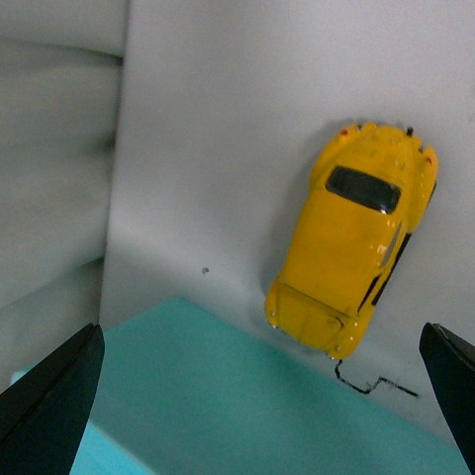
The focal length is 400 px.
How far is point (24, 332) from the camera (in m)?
0.24
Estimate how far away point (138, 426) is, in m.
0.15
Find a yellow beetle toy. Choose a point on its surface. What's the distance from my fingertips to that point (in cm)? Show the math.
Where the fingertips would meet: at (255, 326), depth: about 10.2 cm
Yellow beetle toy: at (353, 237), depth: about 14.4 cm
Forward = object depth - fingertip depth = 14.4 - 10.2 = 4.2 cm
Right of the fingertips: about 4.0 cm
Down from the fingertips: about -2.3 cm
Distance = sqrt(forward^2 + right^2 + down^2) = sqrt(4.2^2 + 4.0^2 + (-2.3)^2) = 6.2 cm
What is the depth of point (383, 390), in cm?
18.7
